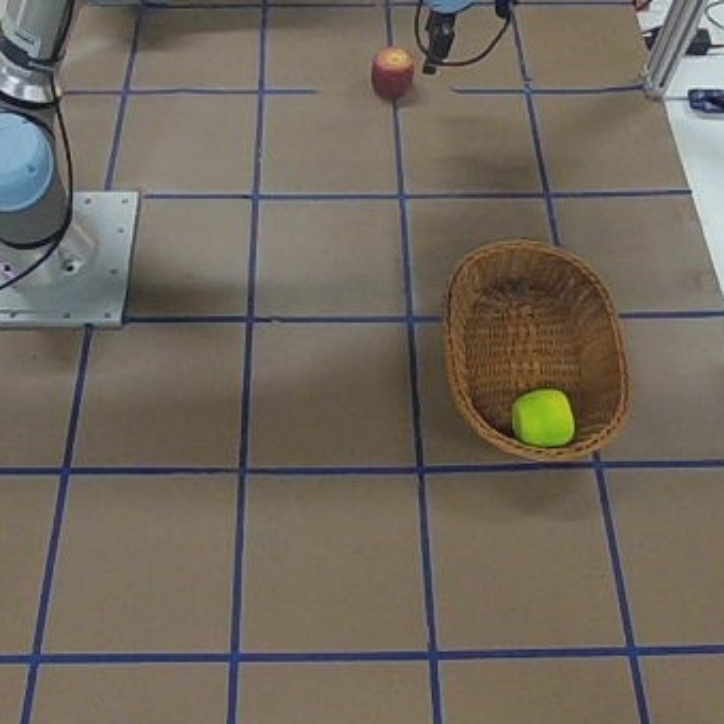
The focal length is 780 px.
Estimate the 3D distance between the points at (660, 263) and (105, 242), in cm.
87.3
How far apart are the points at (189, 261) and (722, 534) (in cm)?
85.4
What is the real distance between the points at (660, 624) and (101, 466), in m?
0.747
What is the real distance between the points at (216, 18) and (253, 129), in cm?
30.5
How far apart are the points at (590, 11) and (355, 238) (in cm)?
72.3
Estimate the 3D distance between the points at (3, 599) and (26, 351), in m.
0.359
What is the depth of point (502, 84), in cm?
143.8
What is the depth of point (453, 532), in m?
1.021
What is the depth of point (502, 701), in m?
0.919
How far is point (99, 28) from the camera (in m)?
1.505
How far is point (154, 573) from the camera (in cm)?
100.2
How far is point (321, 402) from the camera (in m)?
1.116
